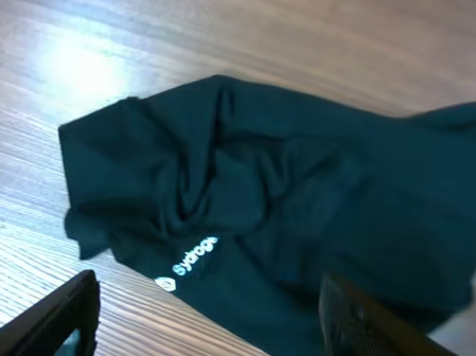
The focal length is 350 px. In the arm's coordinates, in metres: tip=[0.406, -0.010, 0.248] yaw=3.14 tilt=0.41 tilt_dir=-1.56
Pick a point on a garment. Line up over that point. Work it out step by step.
Garment: at (298, 196)
Where the gripper would land: (212, 188)
Gap right in the picture ~ 0.086 m
Gap up in the picture ~ -0.008 m
Picture right, in the arm's axes = (cos(yaw), sin(yaw)) = (cos(3.14), sin(3.14)) = (-1.000, 0.002)
Picture up, in the arm's axes = (-sin(yaw), cos(yaw)) = (-0.002, -1.000)
Move = gap right * picture right + gap up * picture up = 0.086 * (-1.000, 0.002) + (-0.008) * (-0.002, -1.000) = (-0.086, 0.008) m
Target = tip + move = (0.406, -0.010) + (-0.086, 0.008) = (0.320, -0.002) m
Length of the move = sqrt((-0.086)**2 + 0.008**2) = 0.086 m
Lined up before the move (within 0.02 m)? 0.086 >= 0.02, so no
